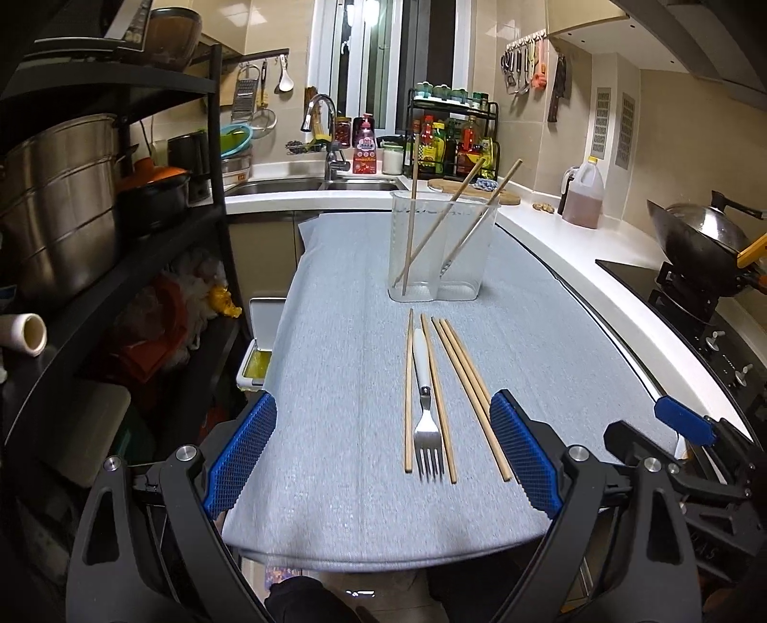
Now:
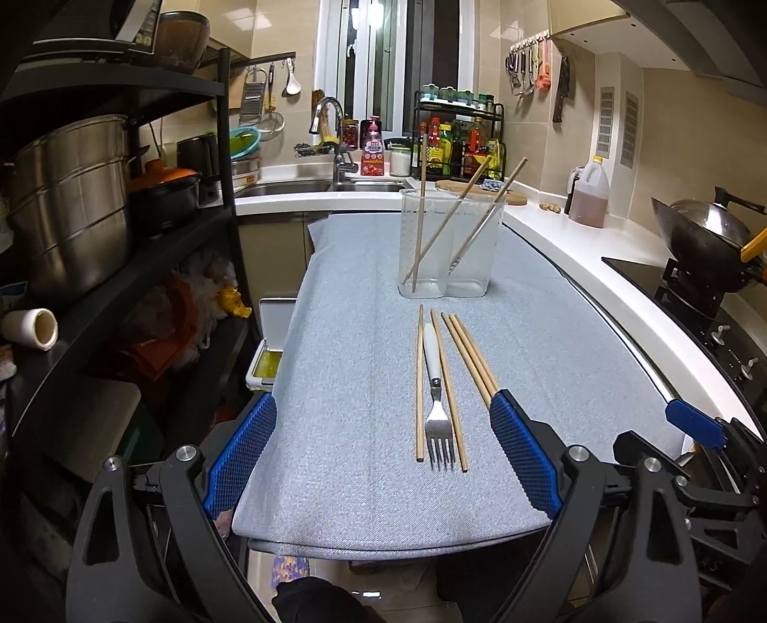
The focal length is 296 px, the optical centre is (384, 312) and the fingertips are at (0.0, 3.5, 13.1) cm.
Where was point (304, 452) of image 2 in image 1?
[292, 463]
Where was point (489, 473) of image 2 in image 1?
[478, 484]
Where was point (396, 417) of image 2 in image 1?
[385, 427]
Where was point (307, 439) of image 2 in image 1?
[294, 450]
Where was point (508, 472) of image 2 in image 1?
[498, 483]
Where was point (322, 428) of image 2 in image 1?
[310, 439]
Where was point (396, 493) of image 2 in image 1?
[384, 505]
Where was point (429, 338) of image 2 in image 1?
[419, 344]
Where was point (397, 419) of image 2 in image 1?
[386, 429]
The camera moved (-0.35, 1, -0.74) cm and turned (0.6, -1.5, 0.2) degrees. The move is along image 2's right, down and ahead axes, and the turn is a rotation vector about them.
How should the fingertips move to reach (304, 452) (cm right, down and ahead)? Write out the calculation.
Match in image 1: (292, 463)
Lens distortion: too large to triangulate
Depth by eye ≈ 22.1 cm
Right of the camera ≈ -6.7 cm
Down from the camera ≈ 11.8 cm
Offset = (right, down, depth) - fingertips = (-6.7, 11.8, 22.1) - (0.0, 3.5, 13.1) = (-6.7, 8.3, 9.0) cm
Between the fingers? no
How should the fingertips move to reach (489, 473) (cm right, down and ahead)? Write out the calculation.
Match in image 1: (478, 484)
Lens distortion: too large to triangulate
Depth by eye ≈ 20.9 cm
Right of the camera ≈ 8.8 cm
Down from the camera ≈ 13.5 cm
Offset = (right, down, depth) - fingertips = (8.8, 13.5, 20.9) - (0.0, 3.5, 13.1) = (8.8, 10.0, 7.8) cm
Between the fingers? no
